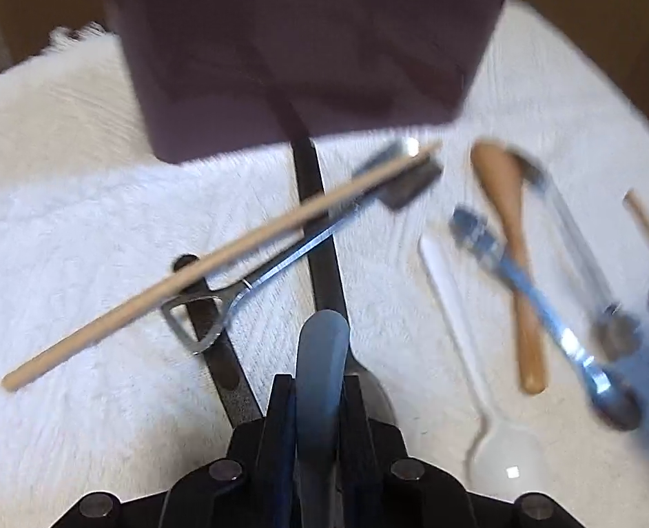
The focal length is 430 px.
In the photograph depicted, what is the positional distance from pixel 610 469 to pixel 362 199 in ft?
0.58

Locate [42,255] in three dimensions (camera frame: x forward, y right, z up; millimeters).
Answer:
(171, -135, 5)

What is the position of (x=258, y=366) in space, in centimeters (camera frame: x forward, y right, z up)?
(15.7, -2.5, -3.9)

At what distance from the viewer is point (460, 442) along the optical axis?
0.487ft

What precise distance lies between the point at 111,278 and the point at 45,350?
44 millimetres

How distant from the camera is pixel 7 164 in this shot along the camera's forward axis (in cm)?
19.7

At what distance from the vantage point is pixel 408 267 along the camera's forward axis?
186mm

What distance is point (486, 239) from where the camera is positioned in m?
0.19

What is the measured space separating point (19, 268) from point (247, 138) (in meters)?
0.13

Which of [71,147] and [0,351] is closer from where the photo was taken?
[0,351]

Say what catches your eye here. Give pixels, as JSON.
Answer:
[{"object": "matte blue plastic spoon", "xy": [320, 362]}]

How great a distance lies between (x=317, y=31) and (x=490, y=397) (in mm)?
167

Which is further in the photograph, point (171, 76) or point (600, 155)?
point (600, 155)

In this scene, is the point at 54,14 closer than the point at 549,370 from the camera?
No

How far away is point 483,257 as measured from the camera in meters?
0.19

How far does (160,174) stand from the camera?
199 mm

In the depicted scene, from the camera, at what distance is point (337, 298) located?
0.569 ft

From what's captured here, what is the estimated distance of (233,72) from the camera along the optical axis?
0.545 ft
